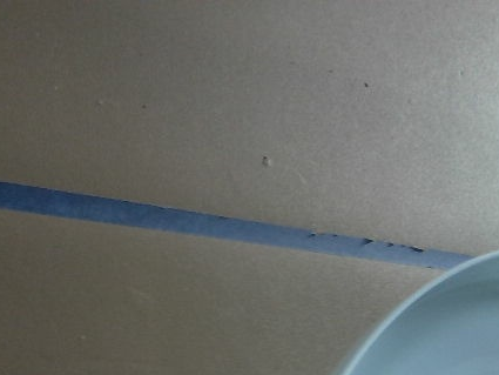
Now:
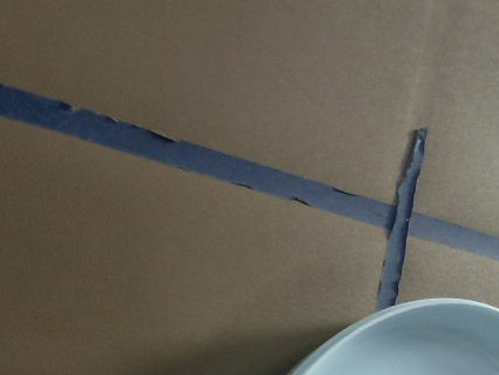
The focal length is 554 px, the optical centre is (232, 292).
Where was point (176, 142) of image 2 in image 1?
[438, 251]
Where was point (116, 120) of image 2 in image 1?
[407, 244]
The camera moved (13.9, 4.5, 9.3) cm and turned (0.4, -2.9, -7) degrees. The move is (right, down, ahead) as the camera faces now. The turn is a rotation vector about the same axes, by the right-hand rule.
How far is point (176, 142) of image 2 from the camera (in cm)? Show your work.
In image 1: (438, 251)
Lens distortion: small
Without the rotation = (438, 251) rotated by (-0.4, 2.9, 7) degrees = (474, 282)
Parallax in x = 474 − 176 = 298 px
Pixels from centre = 474 − 232 = 242 px
Depth = (focal length × move right − pixels from centre × move ahead) / parallax = (554 × 13.9 − 242 × 9.3) / 298 = (7700.6 − 2250.6) / 298 = 5450 / 298 = 18.3 cm
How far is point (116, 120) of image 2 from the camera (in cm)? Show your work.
In image 1: (407, 244)
Lens distortion: small
Without the rotation = (407, 244) rotated by (-0.4, 2.9, 7) degrees = (443, 271)
Parallax in x = 443 − 116 = 327 px
Pixels from centre = 443 − 232 = 211 px
Depth = (focal length × move right − pixels from centre × move ahead) / parallax = (554 × 13.9 − 211 × 9.3) / 327 = (7700.6 − 1962.3) / 327 = 5738.3 / 327 = 17.5 cm
